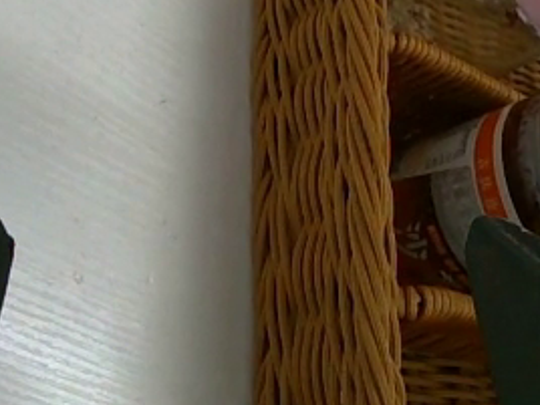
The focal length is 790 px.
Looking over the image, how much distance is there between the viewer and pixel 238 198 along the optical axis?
274mm

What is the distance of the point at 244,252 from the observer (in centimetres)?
27.0

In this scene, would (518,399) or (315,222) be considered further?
(315,222)

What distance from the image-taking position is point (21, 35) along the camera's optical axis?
0.234m

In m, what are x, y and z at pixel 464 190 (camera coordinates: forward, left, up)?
(0.261, -0.064, 0.004)

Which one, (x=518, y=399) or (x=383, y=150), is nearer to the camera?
(x=518, y=399)

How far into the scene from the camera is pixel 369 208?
0.223 m

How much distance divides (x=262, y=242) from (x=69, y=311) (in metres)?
0.072

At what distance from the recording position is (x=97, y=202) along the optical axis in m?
0.238

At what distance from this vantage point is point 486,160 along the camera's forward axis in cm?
25.6

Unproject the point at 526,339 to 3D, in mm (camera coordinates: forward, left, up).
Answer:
(119, -38, -20)

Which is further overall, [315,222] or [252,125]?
[252,125]

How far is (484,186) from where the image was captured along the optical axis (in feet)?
0.840

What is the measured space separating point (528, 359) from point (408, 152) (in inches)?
7.01

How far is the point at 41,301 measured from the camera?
21.9cm

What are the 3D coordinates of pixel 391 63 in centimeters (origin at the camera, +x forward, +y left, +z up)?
(26.1, -4.1, 4.7)

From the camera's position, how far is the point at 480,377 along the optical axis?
0.324 m

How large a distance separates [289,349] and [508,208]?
0.271 feet

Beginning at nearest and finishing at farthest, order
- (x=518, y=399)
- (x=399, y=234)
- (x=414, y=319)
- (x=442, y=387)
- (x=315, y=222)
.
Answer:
(x=518, y=399) < (x=414, y=319) < (x=315, y=222) < (x=399, y=234) < (x=442, y=387)

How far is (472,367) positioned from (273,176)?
120mm

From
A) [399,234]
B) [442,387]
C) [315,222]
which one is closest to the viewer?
[315,222]

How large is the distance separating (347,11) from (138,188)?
0.087 m
